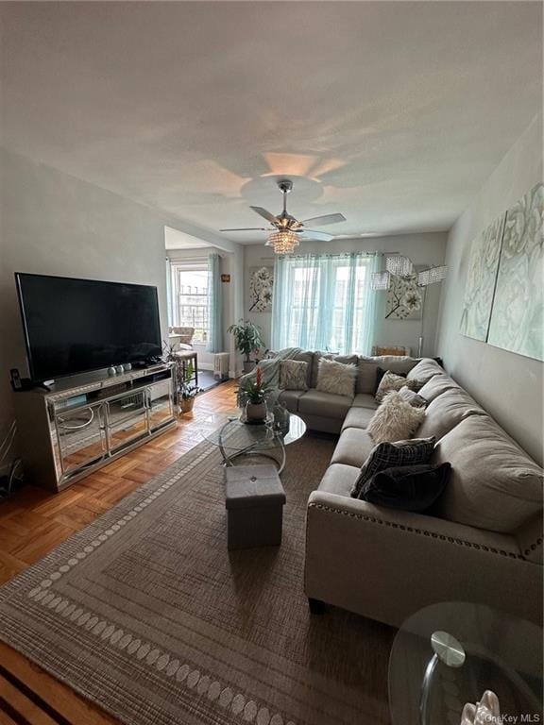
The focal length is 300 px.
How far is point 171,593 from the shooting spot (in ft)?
5.07

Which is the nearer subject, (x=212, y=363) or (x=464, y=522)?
(x=464, y=522)

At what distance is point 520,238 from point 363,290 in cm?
333

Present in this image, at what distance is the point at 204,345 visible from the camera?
661 cm

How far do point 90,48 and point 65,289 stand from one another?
5.35 feet

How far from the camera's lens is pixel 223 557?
1.76 meters

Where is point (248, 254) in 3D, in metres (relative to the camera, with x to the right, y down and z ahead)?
(-0.45, -2.10, 5.85)

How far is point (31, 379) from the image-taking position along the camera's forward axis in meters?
2.26

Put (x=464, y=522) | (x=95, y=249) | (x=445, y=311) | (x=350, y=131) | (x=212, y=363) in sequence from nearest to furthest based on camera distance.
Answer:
(x=464, y=522) → (x=350, y=131) → (x=95, y=249) → (x=445, y=311) → (x=212, y=363)

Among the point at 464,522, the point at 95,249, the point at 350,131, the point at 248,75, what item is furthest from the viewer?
the point at 95,249

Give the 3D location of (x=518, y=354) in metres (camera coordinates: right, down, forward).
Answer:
(1.40, -0.05, 1.70)

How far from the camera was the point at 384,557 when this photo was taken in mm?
1250

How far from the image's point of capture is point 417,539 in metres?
1.20

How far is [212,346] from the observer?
6094mm

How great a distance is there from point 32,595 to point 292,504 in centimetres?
155

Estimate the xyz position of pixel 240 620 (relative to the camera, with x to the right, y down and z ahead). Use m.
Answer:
(-0.15, 1.21, 1.42)

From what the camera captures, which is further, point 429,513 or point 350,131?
point 350,131

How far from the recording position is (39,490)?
2.36 m

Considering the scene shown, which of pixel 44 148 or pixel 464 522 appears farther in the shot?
pixel 44 148

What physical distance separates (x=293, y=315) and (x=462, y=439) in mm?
4279

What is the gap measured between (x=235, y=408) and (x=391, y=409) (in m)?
2.45

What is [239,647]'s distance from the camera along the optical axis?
1.31m

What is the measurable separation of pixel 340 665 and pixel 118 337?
2.90m
